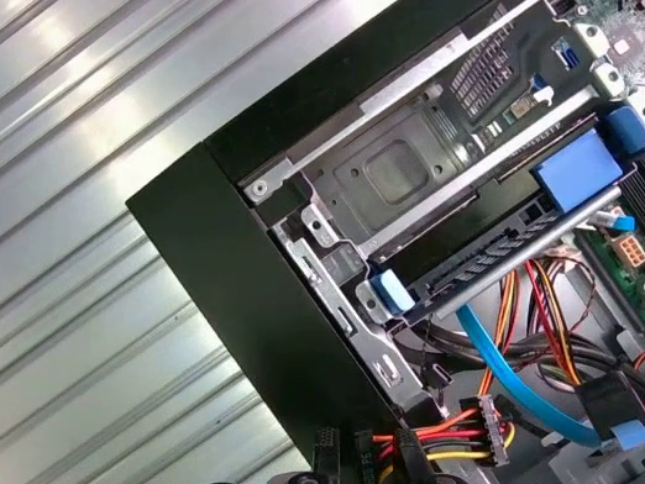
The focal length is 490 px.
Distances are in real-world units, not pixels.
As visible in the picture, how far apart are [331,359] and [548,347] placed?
157mm

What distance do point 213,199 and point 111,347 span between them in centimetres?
23.4

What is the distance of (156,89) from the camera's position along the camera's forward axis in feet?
1.159

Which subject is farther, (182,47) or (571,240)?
(182,47)

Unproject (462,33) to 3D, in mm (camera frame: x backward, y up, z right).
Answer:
(-173, 73, 49)

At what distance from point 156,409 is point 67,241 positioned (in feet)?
0.453

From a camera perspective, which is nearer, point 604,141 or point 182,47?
point 604,141

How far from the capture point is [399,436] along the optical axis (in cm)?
14.7

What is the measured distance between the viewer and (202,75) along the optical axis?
0.351m

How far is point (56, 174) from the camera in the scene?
1.174 feet

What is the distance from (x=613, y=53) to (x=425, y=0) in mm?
219

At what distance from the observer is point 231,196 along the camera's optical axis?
172 mm

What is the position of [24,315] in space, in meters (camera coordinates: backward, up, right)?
(-0.359, -0.054, -0.218)

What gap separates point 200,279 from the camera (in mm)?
173

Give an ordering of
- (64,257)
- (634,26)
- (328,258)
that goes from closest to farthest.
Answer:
(328,258), (634,26), (64,257)

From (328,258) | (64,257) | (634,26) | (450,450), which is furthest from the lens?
(64,257)

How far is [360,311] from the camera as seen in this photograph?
0.613 ft

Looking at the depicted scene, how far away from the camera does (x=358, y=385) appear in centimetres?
16.9

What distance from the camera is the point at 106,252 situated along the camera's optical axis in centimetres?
35.6

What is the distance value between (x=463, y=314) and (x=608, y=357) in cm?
11.4

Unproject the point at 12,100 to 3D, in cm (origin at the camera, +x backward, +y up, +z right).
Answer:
(-35.8, 10.2, -22.2)

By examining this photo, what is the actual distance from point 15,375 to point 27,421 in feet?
0.114

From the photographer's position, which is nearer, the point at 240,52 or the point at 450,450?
the point at 450,450
